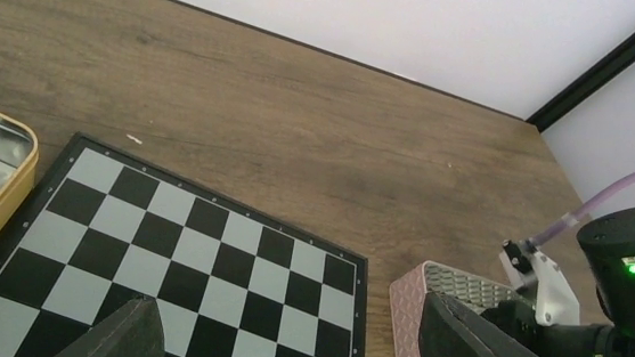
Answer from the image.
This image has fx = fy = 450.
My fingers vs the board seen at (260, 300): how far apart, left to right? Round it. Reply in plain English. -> The side offset from the fingertips to the board works out to 0.02 m left.
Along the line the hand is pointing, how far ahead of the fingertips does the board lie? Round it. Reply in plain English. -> In the pointing direction, the distance still to close between the jaws and the board is 0.20 m.
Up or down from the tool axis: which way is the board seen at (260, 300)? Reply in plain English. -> In gripper coordinates, pointing straight at the board seen at (260, 300) requires the gripper to move down.
